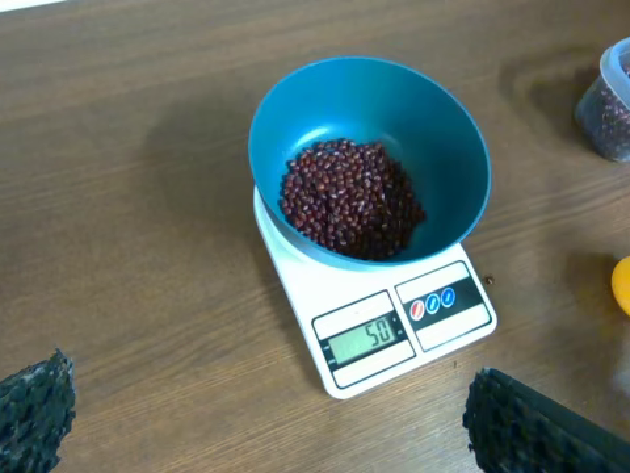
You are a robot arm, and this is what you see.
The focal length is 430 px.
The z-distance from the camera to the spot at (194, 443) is 29.6 centimeters.
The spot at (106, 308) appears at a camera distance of 32.2 centimeters.
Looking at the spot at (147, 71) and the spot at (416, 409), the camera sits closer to the spot at (416, 409).
